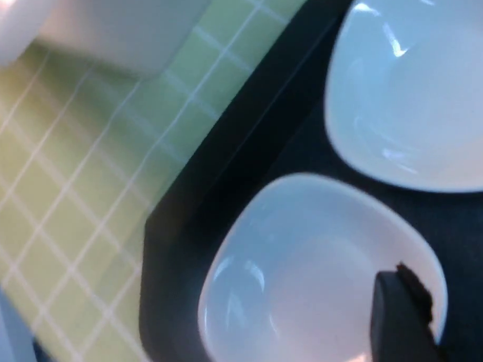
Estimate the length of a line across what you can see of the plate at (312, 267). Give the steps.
Actual span ≈ 13.3 cm
Opposite edges: (210, 267), (441, 267)
Span in the image = 441 − 210 = 231 px
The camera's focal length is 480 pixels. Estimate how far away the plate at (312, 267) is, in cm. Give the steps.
Depth = focal length × actual span / span in the image = 480 × 13.3 / 231 = 27.6 cm
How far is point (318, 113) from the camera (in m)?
0.309
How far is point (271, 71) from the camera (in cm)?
29.6
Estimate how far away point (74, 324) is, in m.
0.359
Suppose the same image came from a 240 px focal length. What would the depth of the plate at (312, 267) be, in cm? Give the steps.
Depth = focal length × actual span / span in the image = 240 × 13.3 / 231 = 13.8 cm
